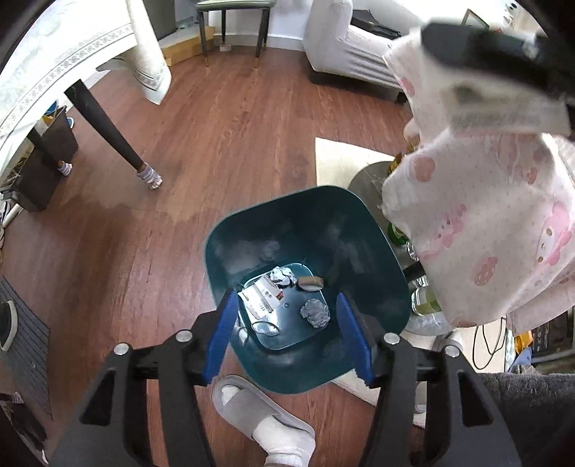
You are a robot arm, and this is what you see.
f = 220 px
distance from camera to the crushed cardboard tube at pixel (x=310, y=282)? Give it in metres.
0.494 m or so.
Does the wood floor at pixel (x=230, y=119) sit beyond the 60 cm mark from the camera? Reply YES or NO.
YES
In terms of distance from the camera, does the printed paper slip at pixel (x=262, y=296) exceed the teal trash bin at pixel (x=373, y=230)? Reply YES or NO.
YES
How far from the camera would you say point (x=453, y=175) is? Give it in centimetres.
Around 16.0 cm.
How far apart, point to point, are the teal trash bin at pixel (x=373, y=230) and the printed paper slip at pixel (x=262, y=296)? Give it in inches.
Roughly 11.6 in in a straight line.
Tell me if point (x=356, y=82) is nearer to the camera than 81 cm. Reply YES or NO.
NO
